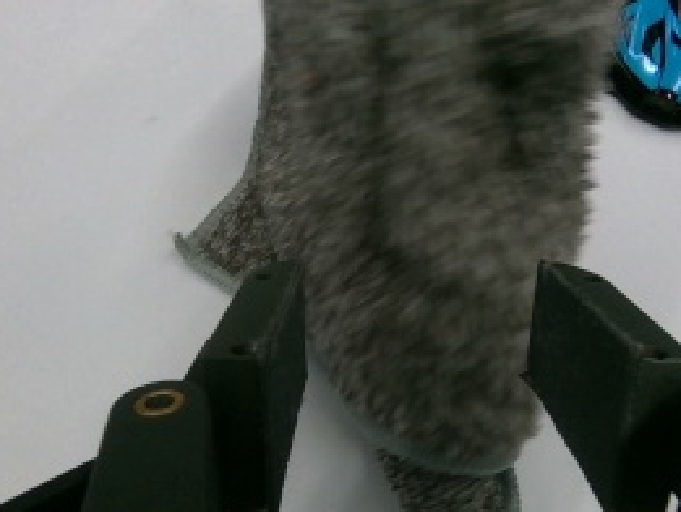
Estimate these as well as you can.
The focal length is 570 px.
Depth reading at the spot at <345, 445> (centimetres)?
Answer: Relative to the camera, the spot at <345, 445> sits at a depth of 18.2 centimeters.
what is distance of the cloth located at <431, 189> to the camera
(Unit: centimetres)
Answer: The distance from the camera to the cloth located at <431, 189> is 14.9 centimeters.
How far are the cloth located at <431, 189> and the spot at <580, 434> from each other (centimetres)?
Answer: The segment joining the cloth located at <431, 189> and the spot at <580, 434> has a length of 8.0 centimeters.
